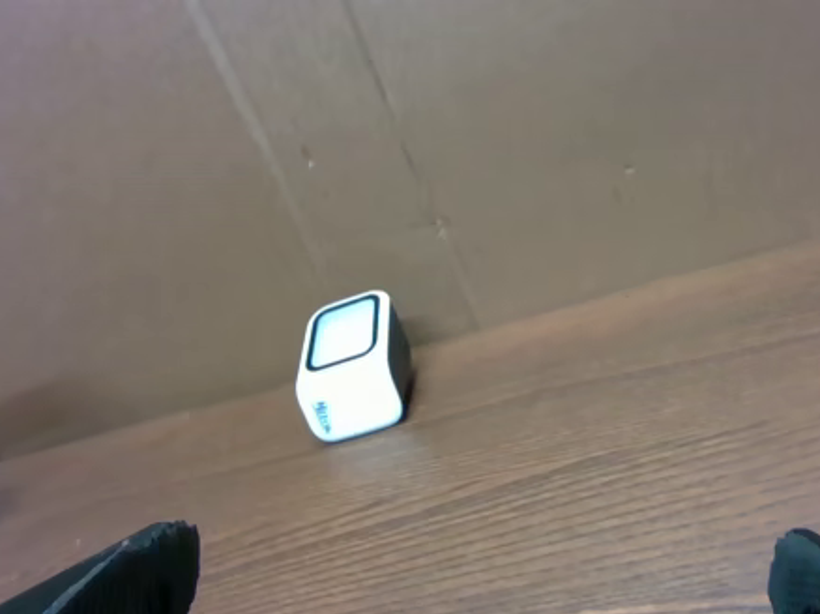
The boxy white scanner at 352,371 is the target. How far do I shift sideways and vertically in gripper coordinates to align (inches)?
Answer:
Left: 4.5 in; down: 6.9 in.
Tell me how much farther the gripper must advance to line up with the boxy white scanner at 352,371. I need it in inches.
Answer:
15.3 in.
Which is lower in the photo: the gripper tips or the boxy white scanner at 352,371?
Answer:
The gripper tips.
